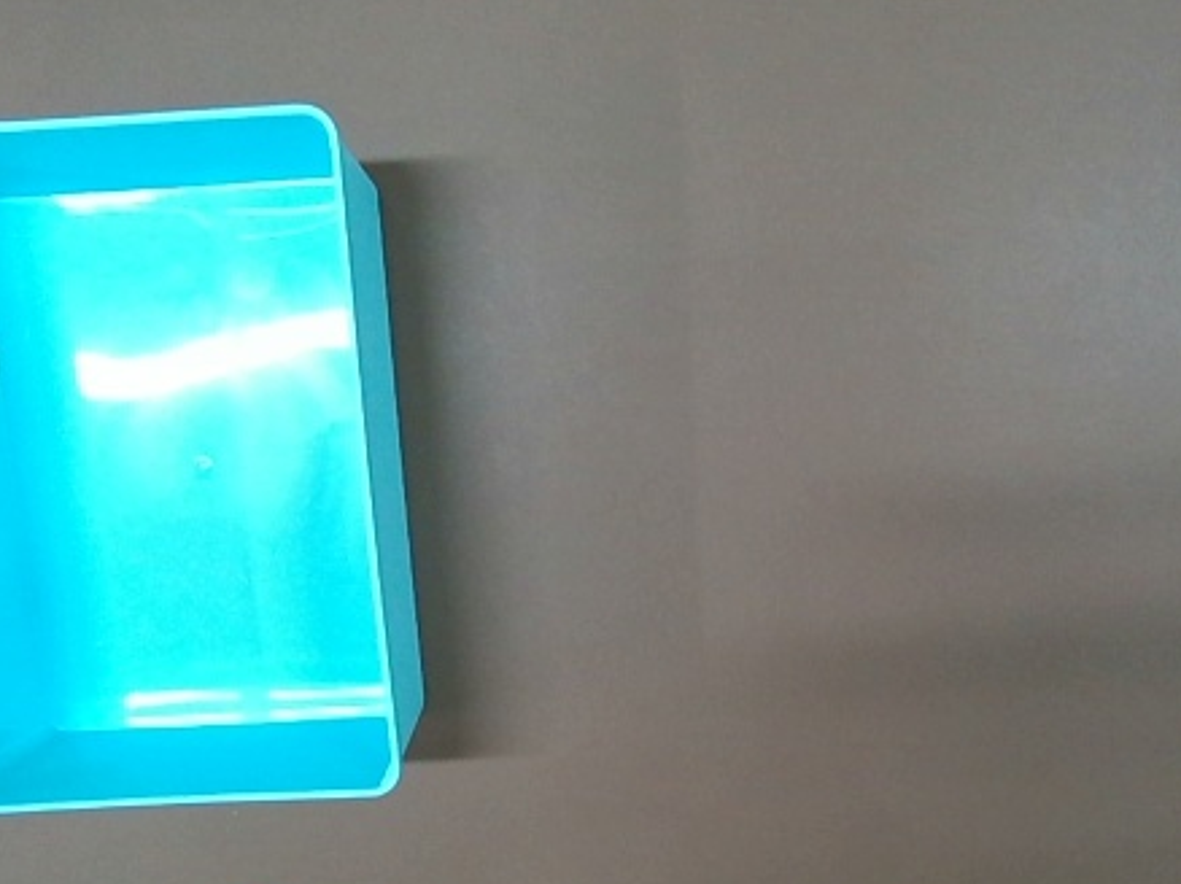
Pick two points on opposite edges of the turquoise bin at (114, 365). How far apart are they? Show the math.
True size ≈ 32.3 cm
Opposite edges: (82, 120), (145, 802)
Apparent size = √((145 − 82)² + (802 − 120)²) = 685 px
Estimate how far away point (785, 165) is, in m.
0.557
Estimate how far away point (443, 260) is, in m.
0.565
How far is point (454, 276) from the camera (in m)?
0.567
